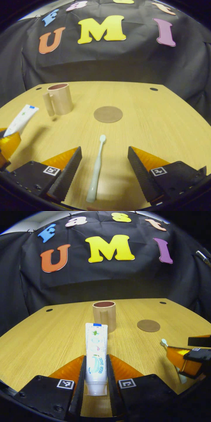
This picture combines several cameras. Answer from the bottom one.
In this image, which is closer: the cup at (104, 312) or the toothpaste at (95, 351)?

the toothpaste

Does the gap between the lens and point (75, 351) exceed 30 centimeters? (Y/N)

N

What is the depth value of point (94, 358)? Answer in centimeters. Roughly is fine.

12 centimeters

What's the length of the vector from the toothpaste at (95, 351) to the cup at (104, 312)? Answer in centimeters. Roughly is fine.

13 centimeters

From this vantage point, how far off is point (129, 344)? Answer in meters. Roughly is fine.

0.23 meters

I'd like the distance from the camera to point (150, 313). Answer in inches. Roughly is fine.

16 inches

